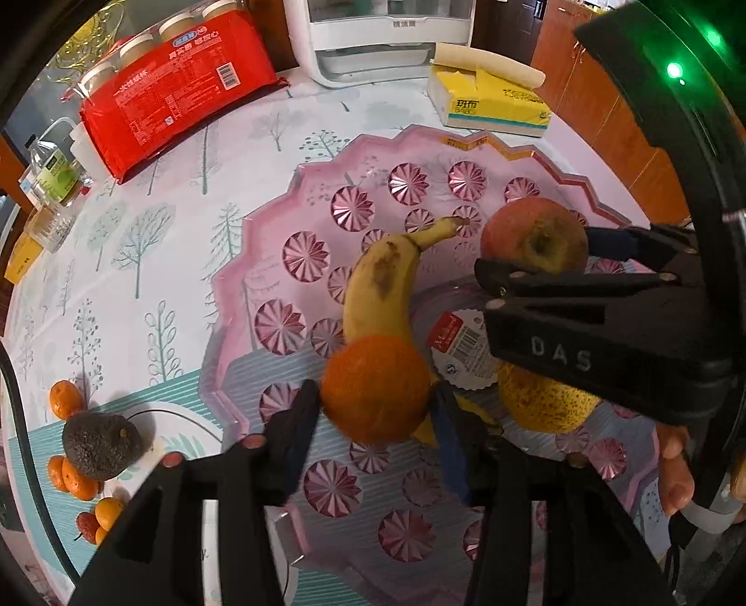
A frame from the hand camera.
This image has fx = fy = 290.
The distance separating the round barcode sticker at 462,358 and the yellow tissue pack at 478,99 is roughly 27.1 cm.
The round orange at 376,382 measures 4.1 cm across.
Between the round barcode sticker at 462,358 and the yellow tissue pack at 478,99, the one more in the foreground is the round barcode sticker.
